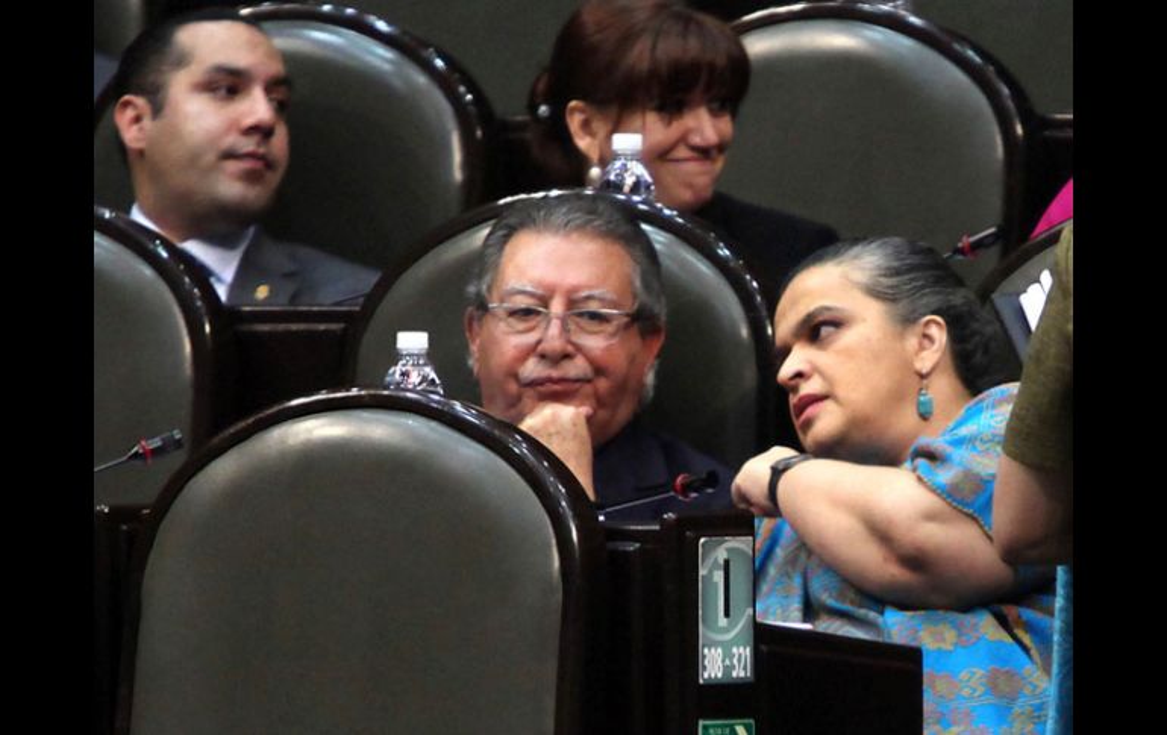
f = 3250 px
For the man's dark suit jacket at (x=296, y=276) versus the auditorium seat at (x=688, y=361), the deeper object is the man's dark suit jacket.
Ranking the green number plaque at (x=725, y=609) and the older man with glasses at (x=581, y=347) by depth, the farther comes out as the older man with glasses.
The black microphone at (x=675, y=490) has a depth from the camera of 2.92 metres.
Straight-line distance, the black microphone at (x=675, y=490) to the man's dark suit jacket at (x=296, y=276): 0.83 metres.
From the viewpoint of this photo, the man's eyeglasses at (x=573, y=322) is 3.12 metres away.
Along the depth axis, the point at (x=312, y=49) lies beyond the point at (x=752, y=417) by 0.74 metres.
